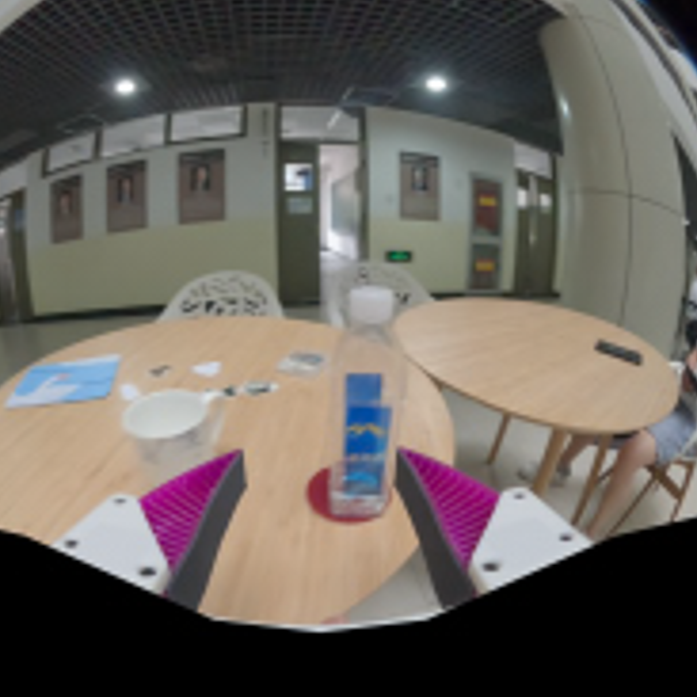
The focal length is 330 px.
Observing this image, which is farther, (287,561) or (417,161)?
(417,161)

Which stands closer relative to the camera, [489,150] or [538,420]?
[538,420]

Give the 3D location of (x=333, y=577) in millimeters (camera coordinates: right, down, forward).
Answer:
(-8, 200, 239)

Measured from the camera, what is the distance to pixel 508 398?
53.5 centimetres

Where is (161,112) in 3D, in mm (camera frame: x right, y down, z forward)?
(-2161, -2796, 2718)

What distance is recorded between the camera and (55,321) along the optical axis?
11.102 ft

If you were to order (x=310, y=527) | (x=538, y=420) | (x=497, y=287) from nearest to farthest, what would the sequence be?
(x=310, y=527)
(x=538, y=420)
(x=497, y=287)

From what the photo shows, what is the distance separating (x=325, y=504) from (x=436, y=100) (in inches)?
170.07

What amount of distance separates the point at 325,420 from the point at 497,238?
522.5 centimetres

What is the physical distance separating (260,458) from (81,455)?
258 millimetres

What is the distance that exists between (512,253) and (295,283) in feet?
11.71

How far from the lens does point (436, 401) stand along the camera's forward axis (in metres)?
0.53

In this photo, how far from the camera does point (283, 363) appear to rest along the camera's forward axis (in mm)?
627

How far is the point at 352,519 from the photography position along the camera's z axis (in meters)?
0.31

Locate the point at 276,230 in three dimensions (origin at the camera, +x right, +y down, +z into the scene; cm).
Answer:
(-88.0, -145.8, 387.5)

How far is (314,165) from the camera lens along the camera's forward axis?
3.78 m

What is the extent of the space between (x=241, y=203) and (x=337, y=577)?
412.1cm

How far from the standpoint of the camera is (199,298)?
1.44 m

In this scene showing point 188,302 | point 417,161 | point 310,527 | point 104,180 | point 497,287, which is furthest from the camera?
point 497,287

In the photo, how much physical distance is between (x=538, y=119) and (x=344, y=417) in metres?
4.85

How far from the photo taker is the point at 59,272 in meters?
3.20

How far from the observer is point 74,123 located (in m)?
2.05
